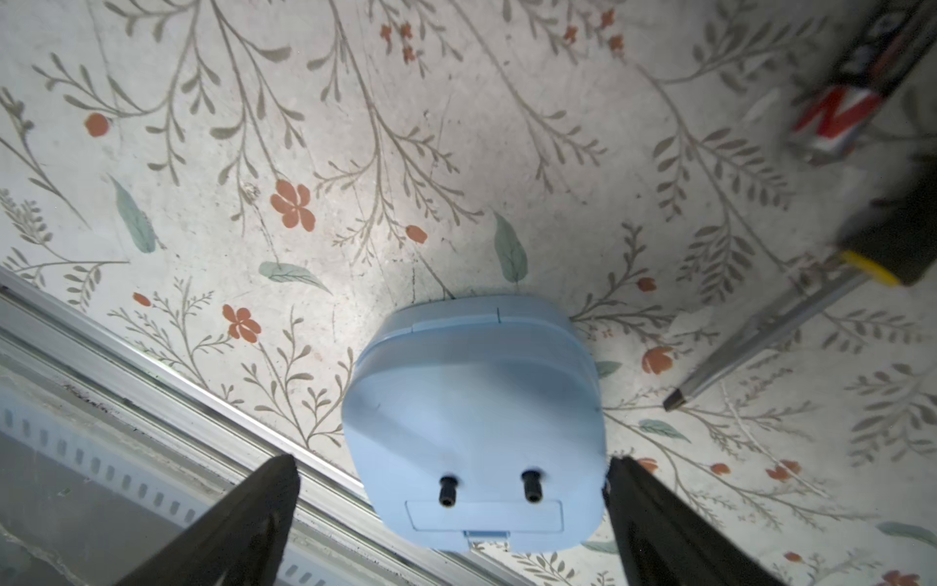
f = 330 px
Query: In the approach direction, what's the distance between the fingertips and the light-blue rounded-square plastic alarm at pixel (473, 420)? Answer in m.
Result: approx. 0.016 metres
